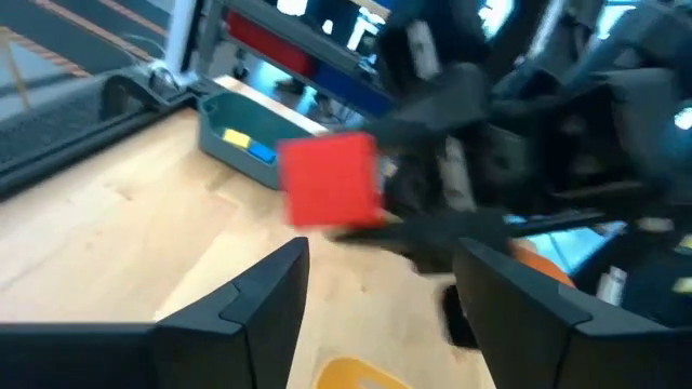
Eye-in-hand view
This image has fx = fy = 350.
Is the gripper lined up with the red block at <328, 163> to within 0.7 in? No.
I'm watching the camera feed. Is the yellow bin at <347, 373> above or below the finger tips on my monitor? Below.
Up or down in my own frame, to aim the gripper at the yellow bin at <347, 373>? Down.
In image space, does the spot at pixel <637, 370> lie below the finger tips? Yes.
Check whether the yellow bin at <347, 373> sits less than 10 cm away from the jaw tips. No.
